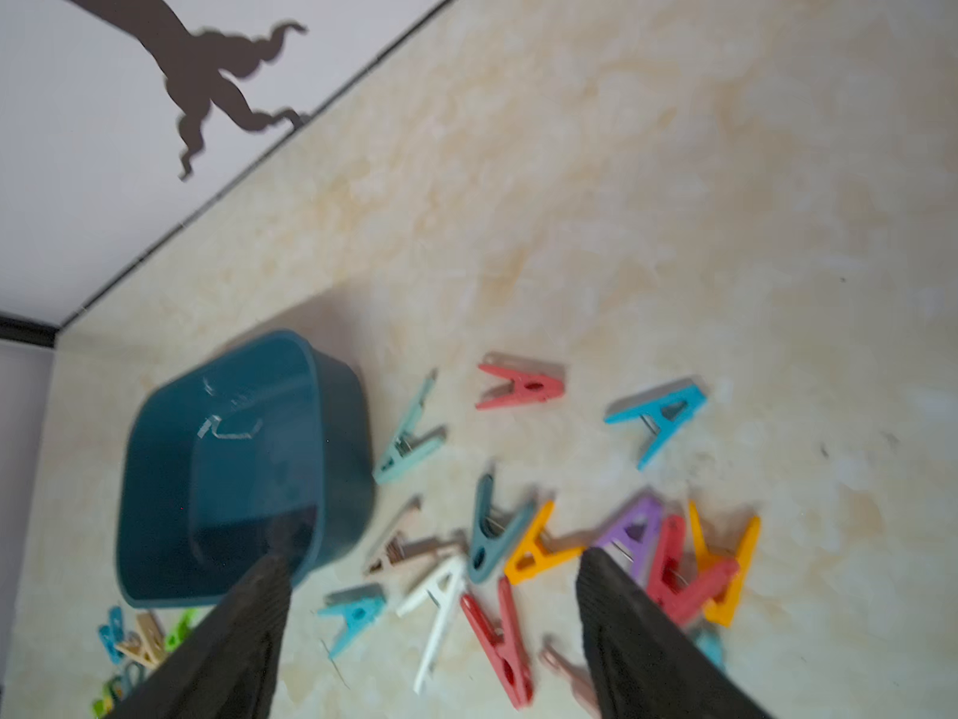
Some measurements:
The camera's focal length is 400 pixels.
**Question:** Once the image is turned upside down by a half-turn rotation, is the blue pin @ <360, 610> on the right or left of the blue clothespin @ <668, 405>?
**Answer:** Right

**Question:** Scanning the image like a line of Arabic text, which would you come to first, the red clothespin @ <504, 650> or the blue pin @ <360, 610>?
**Answer:** The red clothespin

**Question:** In a horizontally mirrored copy of this shot, the red clothespin @ <504, 650> sits on which side of the blue clothespin @ <668, 405>, right or left?
**Answer:** Right

